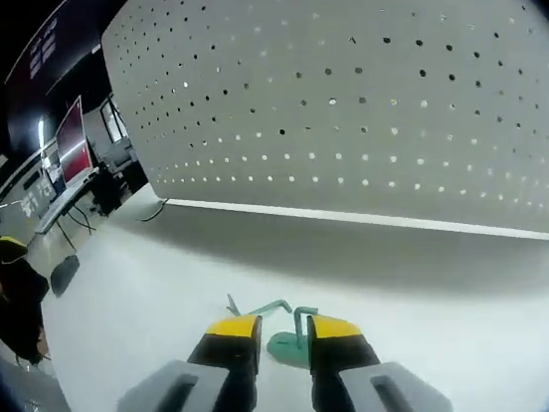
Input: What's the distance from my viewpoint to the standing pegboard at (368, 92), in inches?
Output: Close to 5.4 inches.
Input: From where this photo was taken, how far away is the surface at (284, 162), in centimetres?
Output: 21.2 centimetres or so.
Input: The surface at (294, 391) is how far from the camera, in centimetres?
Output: 9.8 centimetres or so.
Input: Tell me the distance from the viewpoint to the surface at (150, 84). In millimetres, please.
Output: It's 212 millimetres away.
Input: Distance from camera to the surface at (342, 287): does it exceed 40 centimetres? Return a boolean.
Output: false
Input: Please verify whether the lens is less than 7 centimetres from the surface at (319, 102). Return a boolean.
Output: false
